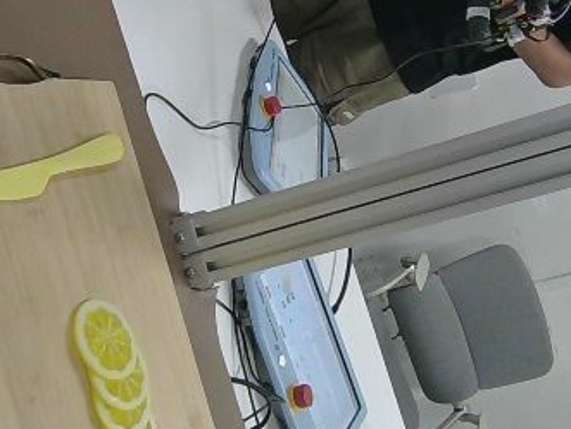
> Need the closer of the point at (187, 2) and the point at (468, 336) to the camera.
the point at (187, 2)
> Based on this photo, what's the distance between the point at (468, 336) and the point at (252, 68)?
151.8 cm
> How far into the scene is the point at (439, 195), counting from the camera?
62.4 cm
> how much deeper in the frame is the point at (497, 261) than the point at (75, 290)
181.1 cm
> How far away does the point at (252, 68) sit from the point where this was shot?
120.8 cm
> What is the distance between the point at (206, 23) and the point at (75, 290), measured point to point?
66.7 cm
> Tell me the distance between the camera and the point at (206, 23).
114.1 cm
